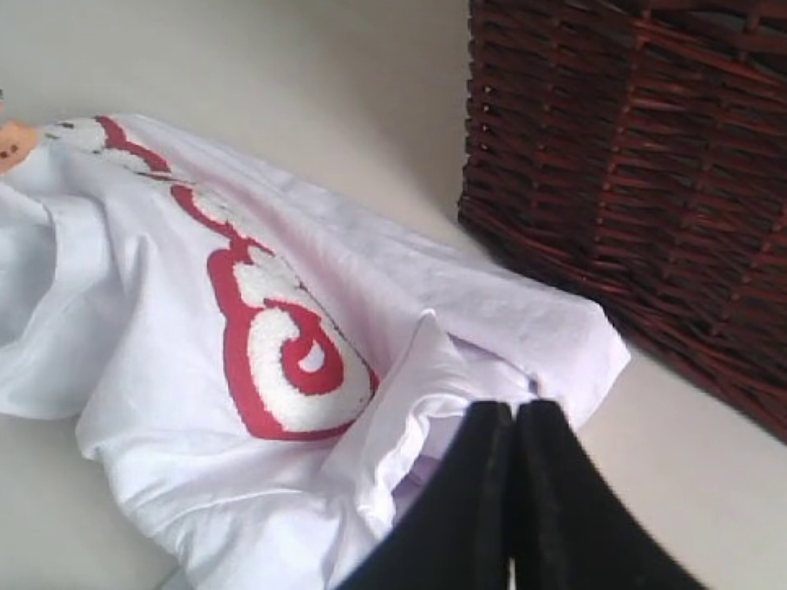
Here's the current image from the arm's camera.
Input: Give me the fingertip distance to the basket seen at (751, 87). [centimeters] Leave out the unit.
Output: 24.6
